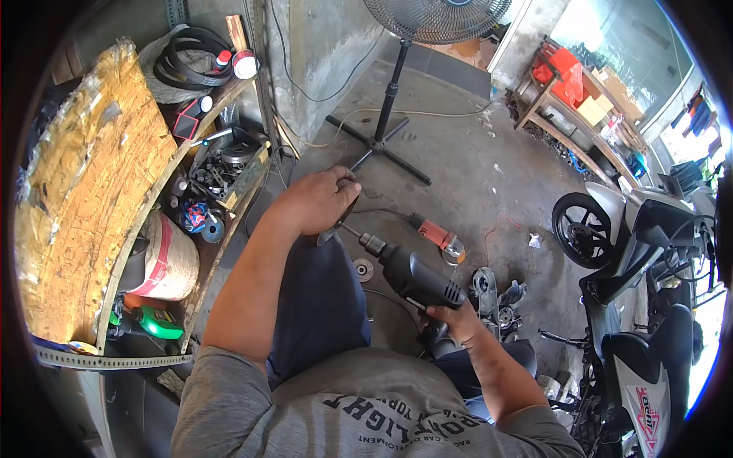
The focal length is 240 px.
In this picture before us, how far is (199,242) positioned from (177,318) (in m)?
0.298

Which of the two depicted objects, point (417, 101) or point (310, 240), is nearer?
point (310, 240)

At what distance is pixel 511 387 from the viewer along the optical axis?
289 mm

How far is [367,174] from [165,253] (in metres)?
0.837

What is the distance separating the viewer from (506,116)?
149.6cm

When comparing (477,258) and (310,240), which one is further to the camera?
(477,258)

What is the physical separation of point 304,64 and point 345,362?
0.875 meters

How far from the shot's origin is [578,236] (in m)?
0.859

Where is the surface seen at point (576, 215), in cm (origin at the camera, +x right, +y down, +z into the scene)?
(142.4, -10.3, 120.0)

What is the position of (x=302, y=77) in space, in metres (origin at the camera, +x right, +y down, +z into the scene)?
(-0.259, -0.542, 0.678)

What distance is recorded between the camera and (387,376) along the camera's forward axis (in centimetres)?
28.9

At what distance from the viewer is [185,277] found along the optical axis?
22.11 inches

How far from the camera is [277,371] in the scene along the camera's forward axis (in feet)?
1.104

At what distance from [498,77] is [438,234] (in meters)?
1.758

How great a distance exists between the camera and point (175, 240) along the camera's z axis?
1.671ft

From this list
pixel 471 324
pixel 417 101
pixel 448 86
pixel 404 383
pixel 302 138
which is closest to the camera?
pixel 404 383

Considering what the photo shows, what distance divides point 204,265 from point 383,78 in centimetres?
149.0

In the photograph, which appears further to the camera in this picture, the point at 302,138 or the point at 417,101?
the point at 417,101

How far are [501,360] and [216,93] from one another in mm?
891

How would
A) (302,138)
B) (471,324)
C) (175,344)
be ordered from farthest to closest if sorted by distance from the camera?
(302,138) > (175,344) > (471,324)

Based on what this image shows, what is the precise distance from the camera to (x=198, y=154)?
22.63 inches

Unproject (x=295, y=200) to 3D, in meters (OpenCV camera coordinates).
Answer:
(-0.097, -0.036, 0.276)

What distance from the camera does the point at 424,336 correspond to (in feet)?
1.421
